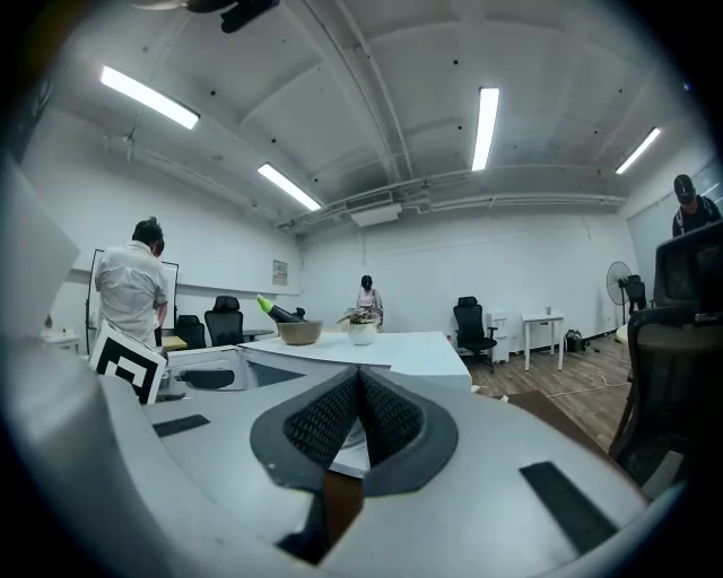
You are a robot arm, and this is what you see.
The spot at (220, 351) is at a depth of 1 foot.
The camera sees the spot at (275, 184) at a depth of 9 feet.
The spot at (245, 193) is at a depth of 8 feet.
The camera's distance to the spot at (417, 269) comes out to 11 feet.
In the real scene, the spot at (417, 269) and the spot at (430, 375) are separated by 11 feet, point to point.
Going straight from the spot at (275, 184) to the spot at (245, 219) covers 3 feet.
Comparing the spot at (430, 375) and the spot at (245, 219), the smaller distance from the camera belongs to the spot at (430, 375).
